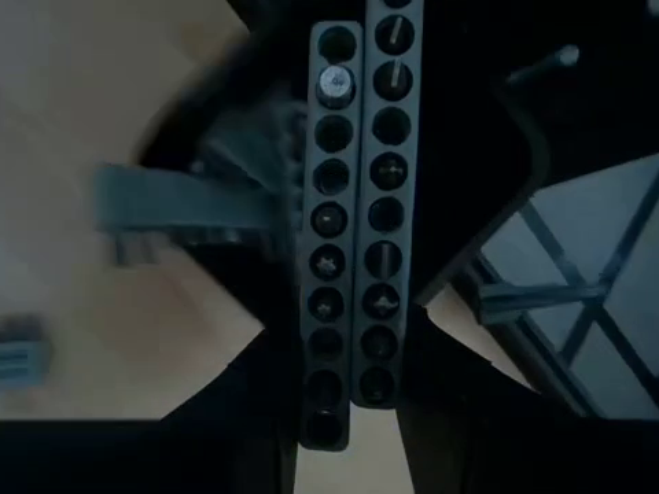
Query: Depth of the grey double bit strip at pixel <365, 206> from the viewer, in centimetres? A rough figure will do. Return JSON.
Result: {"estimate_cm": 9}
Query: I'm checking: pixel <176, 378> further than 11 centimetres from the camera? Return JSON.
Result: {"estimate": true}
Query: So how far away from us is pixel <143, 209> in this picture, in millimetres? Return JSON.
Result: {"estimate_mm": 120}
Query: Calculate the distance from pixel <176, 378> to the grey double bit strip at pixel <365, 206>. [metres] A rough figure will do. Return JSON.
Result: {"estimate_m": 0.15}
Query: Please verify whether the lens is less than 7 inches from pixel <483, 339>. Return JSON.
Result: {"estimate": false}
